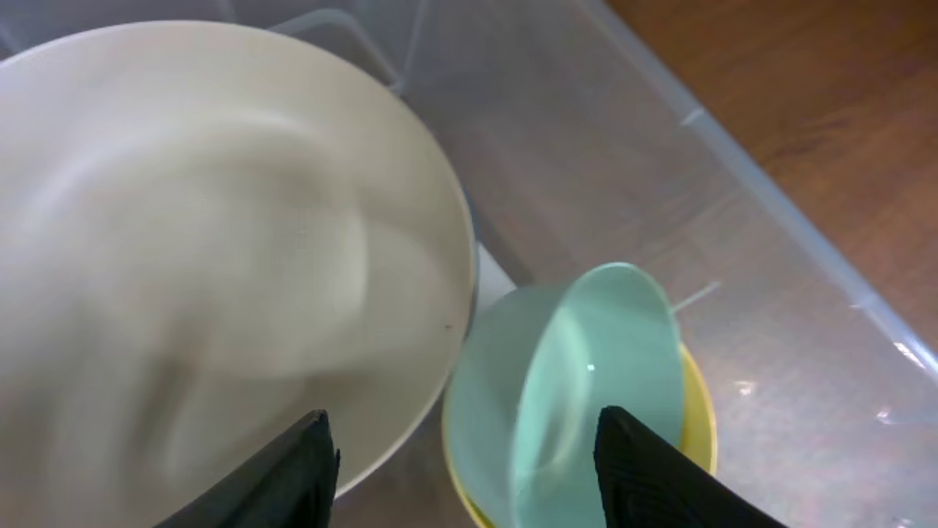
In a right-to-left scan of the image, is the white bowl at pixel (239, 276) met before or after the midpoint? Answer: after
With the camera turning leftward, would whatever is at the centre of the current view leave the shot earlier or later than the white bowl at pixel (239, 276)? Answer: earlier
